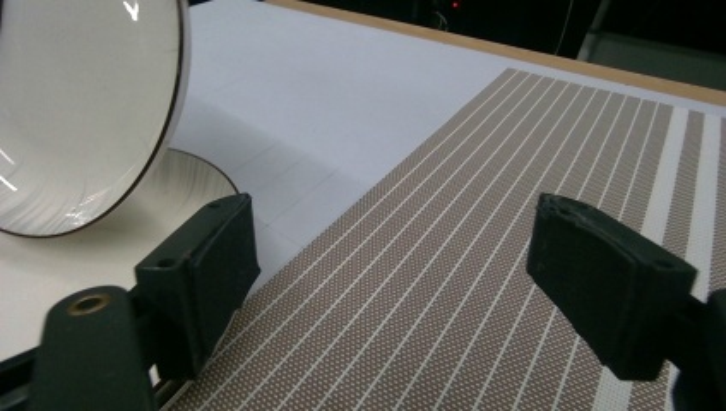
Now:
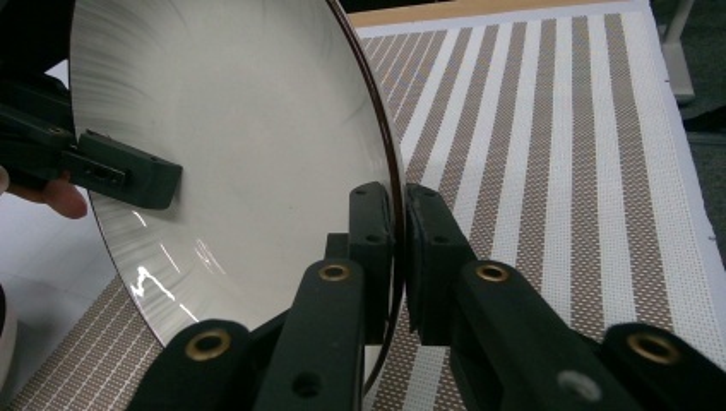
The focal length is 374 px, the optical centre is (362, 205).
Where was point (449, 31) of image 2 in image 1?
[676, 109]
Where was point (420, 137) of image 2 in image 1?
[670, 210]
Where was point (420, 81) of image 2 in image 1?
[653, 149]
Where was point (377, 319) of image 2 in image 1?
on the gripper
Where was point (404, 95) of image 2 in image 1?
[638, 158]
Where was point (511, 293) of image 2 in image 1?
on the gripper
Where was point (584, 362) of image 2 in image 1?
on the gripper
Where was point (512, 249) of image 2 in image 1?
out of view
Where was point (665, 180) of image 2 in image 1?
out of view
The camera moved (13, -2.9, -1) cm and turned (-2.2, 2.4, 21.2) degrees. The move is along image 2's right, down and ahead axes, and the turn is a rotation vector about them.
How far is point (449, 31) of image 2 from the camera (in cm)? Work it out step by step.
In image 1: (676, 109)
Lens distortion: small
Corrected for the turn = (676, 109) rotated by (2.2, -2.4, -21.2) degrees = (598, -6)
Parallax in x = 598 − 449 = 149 px
Pixels from centre = 598 − 362 = 236 px
Depth = (focal length × move right − pixels from centre × move ahead) ÷ parallax = (374 × 13 − 236 × (-1)) ÷ 149 = (4862 − (-236)) ÷ 149 = 5098 ÷ 149 = 34.2 cm
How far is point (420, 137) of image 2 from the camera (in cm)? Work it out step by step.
In image 1: (670, 210)
Lens distortion: small
Corrected for the turn = (670, 210) rotated by (2.2, -2.4, -21.2) degrees = (626, 90)
Parallax in x = 626 − 420 = 206 px
Pixels from centre = 626 − 362 = 264 px
Depth = (focal length × move right − pixels from centre × move ahead) ÷ parallax = (374 × 13 − 264 × (-1)) ÷ 206 = (4862 − (-264)) ÷ 206 = 5126 ÷ 206 = 24.9 cm
